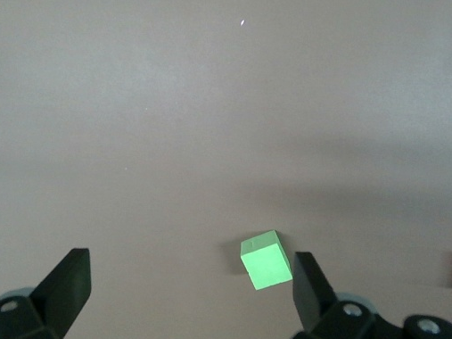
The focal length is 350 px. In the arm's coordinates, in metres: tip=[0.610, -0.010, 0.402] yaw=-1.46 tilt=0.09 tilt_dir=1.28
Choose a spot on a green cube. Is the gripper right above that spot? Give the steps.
Green cube: pixel (263, 256)
Going straight down, the gripper lands at: (228, 163)
Gap right in the image: about 0.052 m
Gap up in the image: about -0.135 m
Image right, in the arm's axes = (cos(yaw), sin(yaw)) = (cos(-1.46), sin(-1.46)) = (0.111, -0.994)
Image up, in the arm's axes = (-sin(yaw), cos(yaw)) = (0.994, 0.111)
Move = gap right * image right + gap up * image up = 0.052 * (0.111, -0.994) + (-0.135) * (0.994, 0.111) = (-0.128, -0.067) m
Target = tip + move = (0.610, -0.010) + (-0.128, -0.067) = (0.482, -0.077) m
Length of the move = sqrt((-0.128)^2 + (-0.067)^2) = 0.144 m
Lined up (within 0.02 m)? 0.144 >= 0.02, so no
